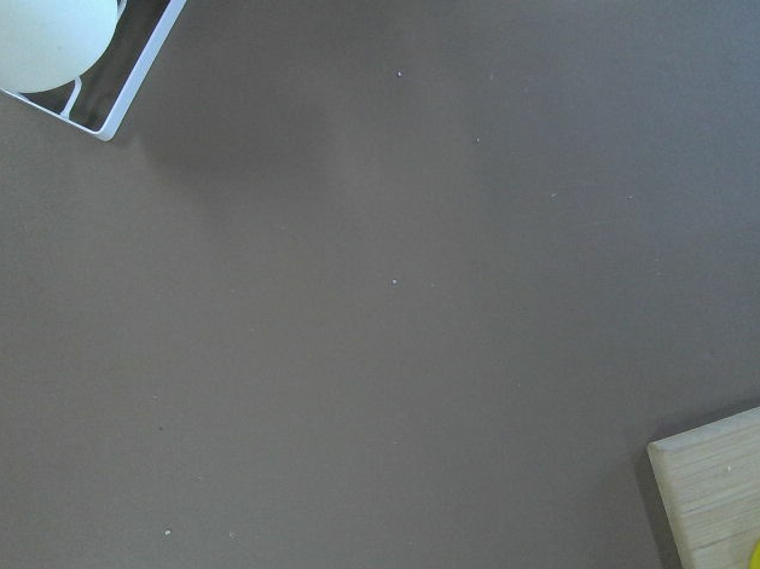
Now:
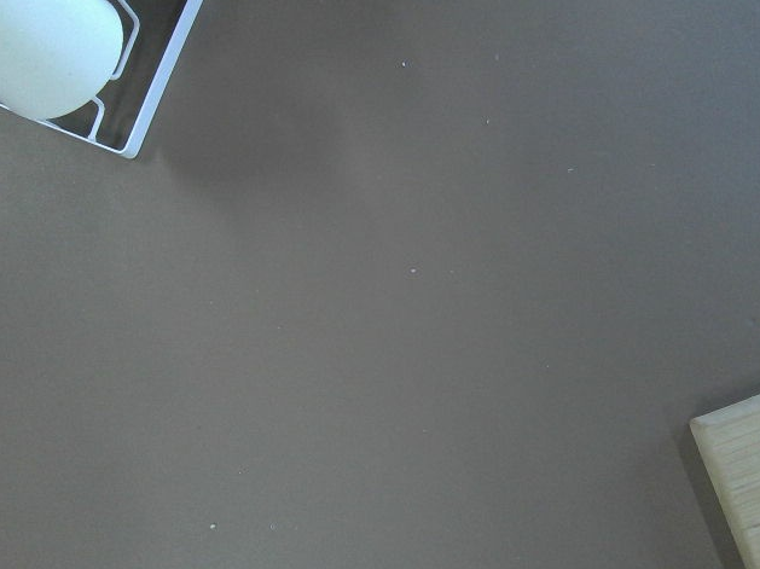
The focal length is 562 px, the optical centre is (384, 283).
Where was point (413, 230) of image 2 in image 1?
[397, 240]
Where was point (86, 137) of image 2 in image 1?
[58, 113]
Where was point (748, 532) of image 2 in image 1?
[694, 552]
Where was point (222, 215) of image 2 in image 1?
[201, 209]
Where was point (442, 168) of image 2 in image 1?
[430, 181]
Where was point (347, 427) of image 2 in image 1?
[316, 435]
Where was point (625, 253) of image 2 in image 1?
[599, 279]
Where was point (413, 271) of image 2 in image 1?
[394, 282]
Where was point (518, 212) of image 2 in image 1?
[501, 231]
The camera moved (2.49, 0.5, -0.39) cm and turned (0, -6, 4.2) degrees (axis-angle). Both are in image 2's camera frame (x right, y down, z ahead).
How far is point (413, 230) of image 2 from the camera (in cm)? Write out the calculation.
Match in image 1: (397, 240)
Lens distortion: small
With the camera's turn undone = (397, 240) rotated by (0, 6, -4.2) degrees = (453, 237)
Parallax in x = 453 − 413 = 40 px
Pixels from centre = 453 − 384 = 69 px
Depth = (focal length × move right − pixels from centre × move ahead) / parallax = (562 × 2.49 − 69 × (-0.39)) / 40 = (1399.38 − (-26.91)) / 40 = 1426.29 / 40 = 35.7 cm
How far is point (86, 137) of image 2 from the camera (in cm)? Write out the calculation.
Match in image 1: (58, 113)
Lens distortion: small
With the camera's turn undone = (58, 113) rotated by (0, 6, -4.2) degrees = (122, 143)
Parallax in x = 122 − 86 = 36 px
Pixels from centre = 122 − 384 = -262 px
Depth = (focal length × move right − pixels from centre × move ahead) / parallax = (562 × 2.49 − (-262) × (-0.39)) / 36 = (1399.38 − 102.18) / 36 = 1297.2 / 36 = 36.0 cm
